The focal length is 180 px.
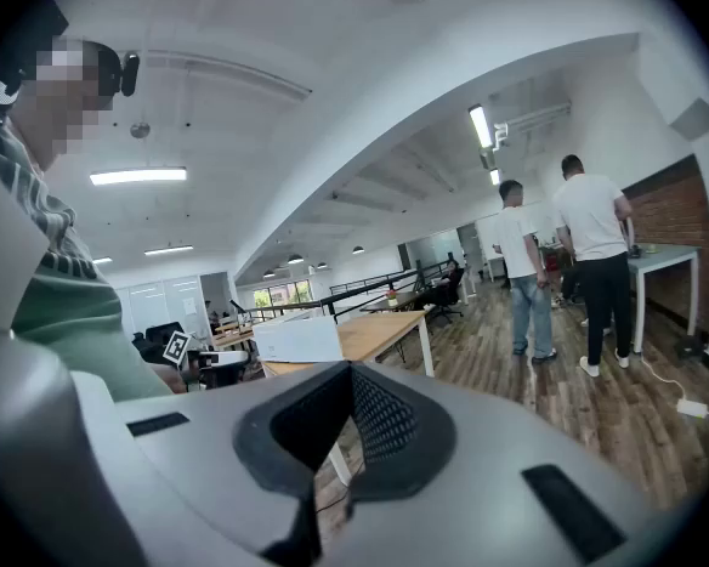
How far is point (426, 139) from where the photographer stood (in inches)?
112.18

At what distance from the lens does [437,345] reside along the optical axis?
7.842 ft

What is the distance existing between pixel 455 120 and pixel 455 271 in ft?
9.240

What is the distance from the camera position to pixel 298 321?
991 millimetres

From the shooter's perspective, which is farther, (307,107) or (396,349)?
(396,349)

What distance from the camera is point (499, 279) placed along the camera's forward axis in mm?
5101

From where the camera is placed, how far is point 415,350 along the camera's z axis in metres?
2.468

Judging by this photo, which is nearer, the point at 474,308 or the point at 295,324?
the point at 295,324

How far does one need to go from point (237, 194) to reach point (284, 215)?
238.4 centimetres

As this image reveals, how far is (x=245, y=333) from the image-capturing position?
2.367 meters

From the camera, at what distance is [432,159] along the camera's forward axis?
11.825ft

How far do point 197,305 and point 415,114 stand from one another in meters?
6.479

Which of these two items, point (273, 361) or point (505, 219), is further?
point (505, 219)

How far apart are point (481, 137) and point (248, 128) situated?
359.7 centimetres

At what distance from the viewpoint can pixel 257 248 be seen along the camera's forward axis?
3.275 metres

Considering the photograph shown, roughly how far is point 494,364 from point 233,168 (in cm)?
485.8

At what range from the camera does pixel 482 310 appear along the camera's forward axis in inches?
123.53

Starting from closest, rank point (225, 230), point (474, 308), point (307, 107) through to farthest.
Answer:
point (307, 107), point (474, 308), point (225, 230)

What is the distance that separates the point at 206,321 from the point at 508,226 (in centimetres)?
690.7

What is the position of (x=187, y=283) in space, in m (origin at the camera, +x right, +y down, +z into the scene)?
(-4.956, 0.045, 4.337)

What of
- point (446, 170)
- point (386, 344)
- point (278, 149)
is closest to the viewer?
point (386, 344)

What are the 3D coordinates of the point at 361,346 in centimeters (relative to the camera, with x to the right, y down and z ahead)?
(4.2, 39.6, 112.0)

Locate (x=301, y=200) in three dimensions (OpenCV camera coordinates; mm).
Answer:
(-614, -958, 1969)
